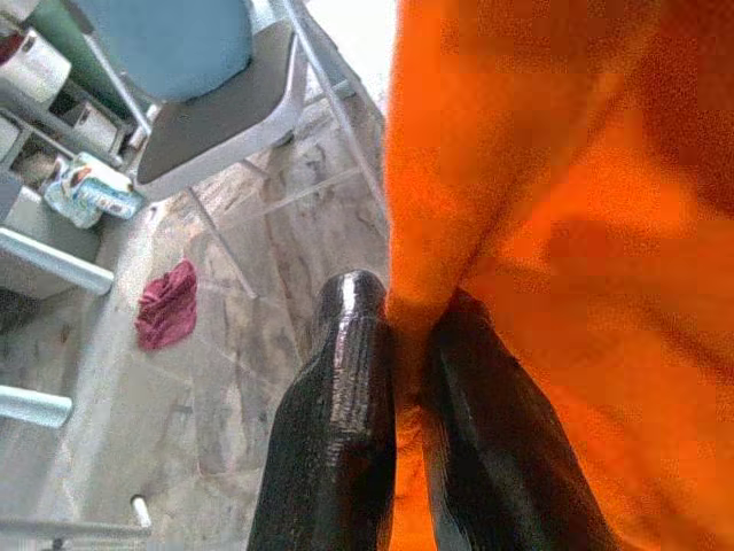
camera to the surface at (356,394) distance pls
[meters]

I'd say 0.06 m.

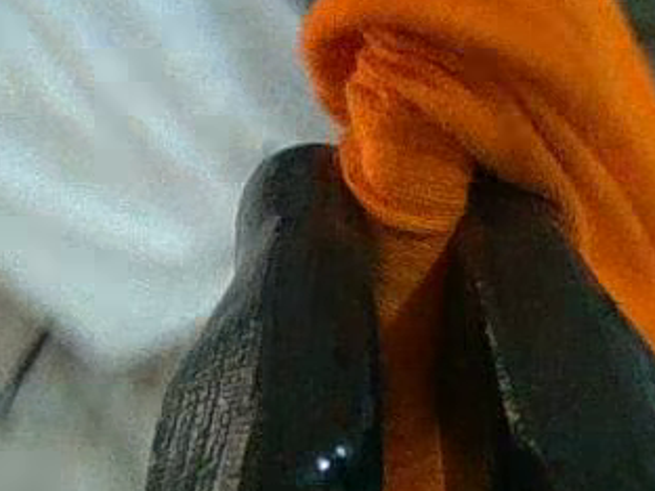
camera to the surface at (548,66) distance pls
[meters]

I'd say 0.07 m.

